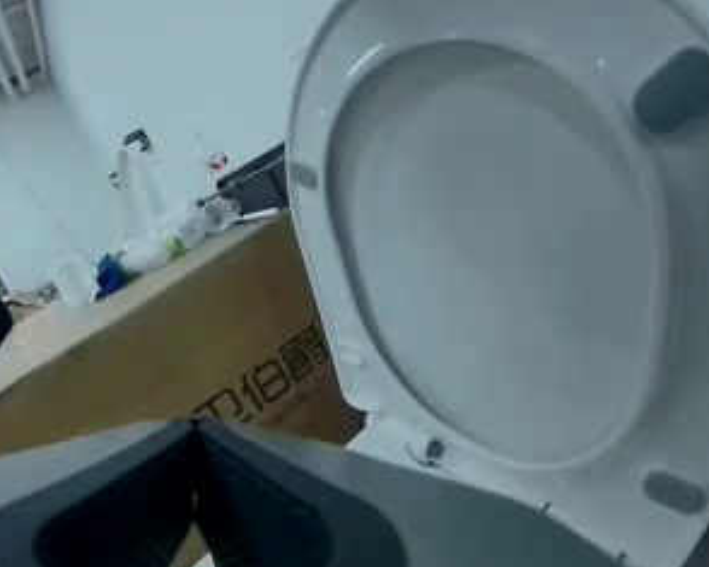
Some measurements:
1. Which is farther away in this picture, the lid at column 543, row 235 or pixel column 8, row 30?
Pixel column 8, row 30 is more distant.
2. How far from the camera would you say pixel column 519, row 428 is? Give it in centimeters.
About 27.8 cm.
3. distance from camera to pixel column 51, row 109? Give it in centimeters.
It's roughly 247.7 cm from the lens.
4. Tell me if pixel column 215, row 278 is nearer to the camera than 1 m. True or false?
true
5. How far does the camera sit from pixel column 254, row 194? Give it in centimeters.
Around 66.8 cm.
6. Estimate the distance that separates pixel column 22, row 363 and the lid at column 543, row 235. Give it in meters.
Approximately 0.630 m.
